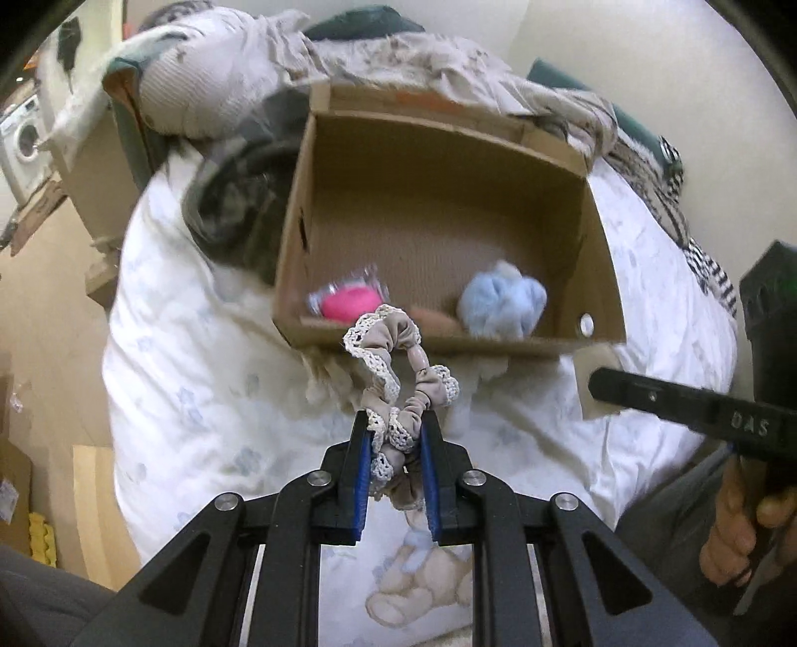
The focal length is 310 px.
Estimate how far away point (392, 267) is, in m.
0.293
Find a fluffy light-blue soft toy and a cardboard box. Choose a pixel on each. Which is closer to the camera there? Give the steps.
Fluffy light-blue soft toy: at (502, 304), depth ≈ 24.4 cm
Cardboard box: at (430, 189), depth ≈ 30.6 cm
Compare the depths: 24.4 < 30.6
Answer: fluffy light-blue soft toy
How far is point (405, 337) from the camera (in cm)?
13.6
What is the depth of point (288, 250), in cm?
17.9
